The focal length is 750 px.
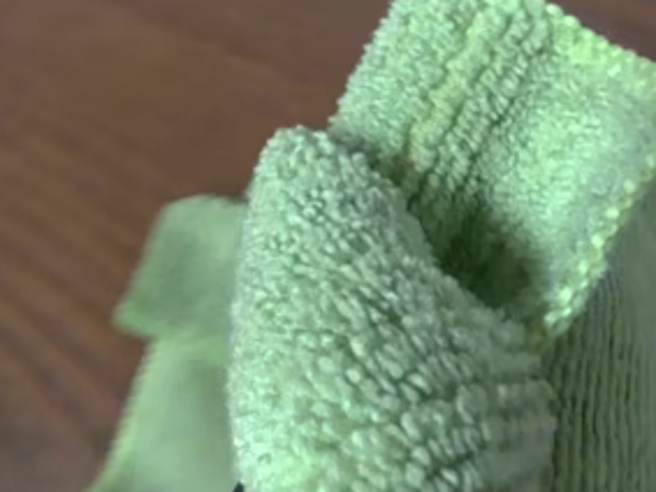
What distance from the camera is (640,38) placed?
0.725 ft

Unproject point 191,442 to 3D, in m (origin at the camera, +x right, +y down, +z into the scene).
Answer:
(-0.034, 0.049, 0.189)

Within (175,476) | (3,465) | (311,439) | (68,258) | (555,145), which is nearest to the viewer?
(311,439)

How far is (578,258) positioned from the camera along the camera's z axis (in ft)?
0.331

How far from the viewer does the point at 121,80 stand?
0.258 m

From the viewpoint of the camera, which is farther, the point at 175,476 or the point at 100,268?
the point at 100,268

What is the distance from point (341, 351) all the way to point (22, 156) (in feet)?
0.699

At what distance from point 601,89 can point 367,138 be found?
0.034 meters

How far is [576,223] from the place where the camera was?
102 millimetres

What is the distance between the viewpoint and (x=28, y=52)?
0.894 ft

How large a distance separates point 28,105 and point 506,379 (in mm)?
232

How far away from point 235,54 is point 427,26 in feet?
0.499

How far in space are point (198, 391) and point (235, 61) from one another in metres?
0.115

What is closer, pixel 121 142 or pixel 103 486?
pixel 103 486

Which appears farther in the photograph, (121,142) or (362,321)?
(121,142)

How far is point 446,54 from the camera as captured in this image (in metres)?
0.108

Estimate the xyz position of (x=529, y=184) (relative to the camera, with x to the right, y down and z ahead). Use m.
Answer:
(0.028, -0.009, 0.105)

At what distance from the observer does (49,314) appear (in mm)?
228

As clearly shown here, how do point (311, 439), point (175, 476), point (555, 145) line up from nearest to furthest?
1. point (311, 439)
2. point (555, 145)
3. point (175, 476)

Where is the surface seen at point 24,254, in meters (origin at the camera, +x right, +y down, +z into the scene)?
(-0.097, 0.002, 0.239)

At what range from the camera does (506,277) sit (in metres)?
0.104

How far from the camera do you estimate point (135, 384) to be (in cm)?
21.3

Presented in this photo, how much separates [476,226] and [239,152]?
0.141 metres
